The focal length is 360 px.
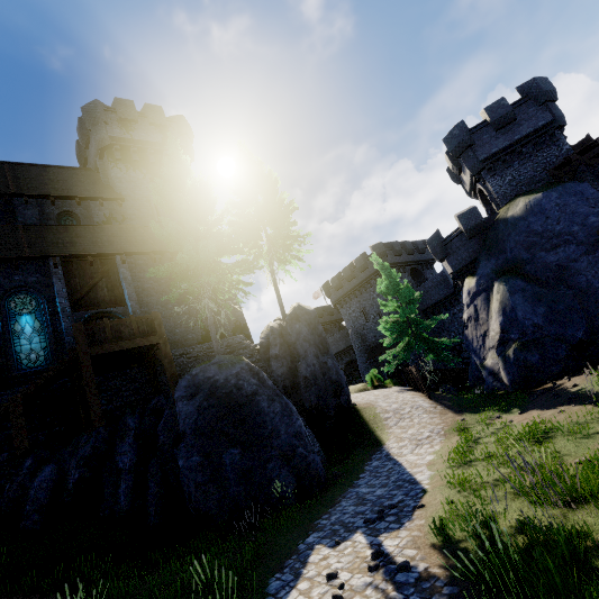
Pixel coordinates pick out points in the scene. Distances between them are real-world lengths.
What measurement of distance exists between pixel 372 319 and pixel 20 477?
38861mm

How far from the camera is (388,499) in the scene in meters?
10.1

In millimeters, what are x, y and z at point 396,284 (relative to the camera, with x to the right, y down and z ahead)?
(7155, -1046, 27146)

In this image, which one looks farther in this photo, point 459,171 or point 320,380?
point 459,171

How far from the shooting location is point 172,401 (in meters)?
14.6

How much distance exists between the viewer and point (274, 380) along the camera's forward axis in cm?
1929

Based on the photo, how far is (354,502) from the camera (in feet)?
35.8

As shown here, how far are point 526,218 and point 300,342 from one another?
51.0ft

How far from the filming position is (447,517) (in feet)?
25.1

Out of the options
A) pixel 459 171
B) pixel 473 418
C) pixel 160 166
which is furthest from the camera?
pixel 459 171

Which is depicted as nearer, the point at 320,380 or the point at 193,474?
the point at 193,474

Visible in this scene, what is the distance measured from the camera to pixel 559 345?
18.2 m

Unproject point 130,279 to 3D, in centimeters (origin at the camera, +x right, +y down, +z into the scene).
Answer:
(-880, -103, 1843)

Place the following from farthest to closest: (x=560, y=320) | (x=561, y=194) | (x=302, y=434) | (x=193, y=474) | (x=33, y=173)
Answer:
(x=33, y=173) > (x=561, y=194) > (x=560, y=320) > (x=302, y=434) > (x=193, y=474)

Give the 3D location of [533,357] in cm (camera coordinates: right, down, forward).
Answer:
(1184, 300, 1871)

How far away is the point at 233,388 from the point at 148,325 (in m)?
4.70

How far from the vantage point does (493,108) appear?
2562 cm

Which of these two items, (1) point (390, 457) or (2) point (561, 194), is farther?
(2) point (561, 194)

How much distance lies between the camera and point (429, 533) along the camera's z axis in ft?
22.5

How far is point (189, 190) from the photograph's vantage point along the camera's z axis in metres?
17.7

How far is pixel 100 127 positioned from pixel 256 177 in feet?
40.7

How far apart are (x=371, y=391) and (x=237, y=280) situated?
1449 cm

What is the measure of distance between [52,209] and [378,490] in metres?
23.2
